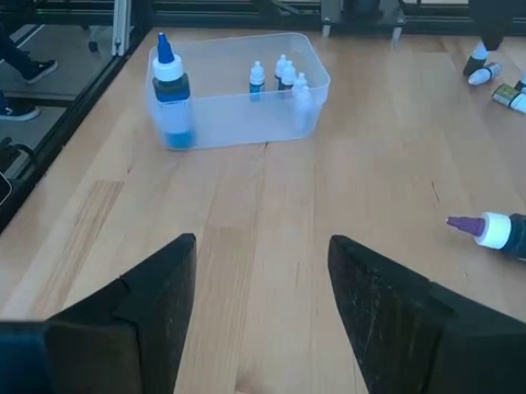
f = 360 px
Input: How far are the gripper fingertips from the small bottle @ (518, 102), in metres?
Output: 0.448
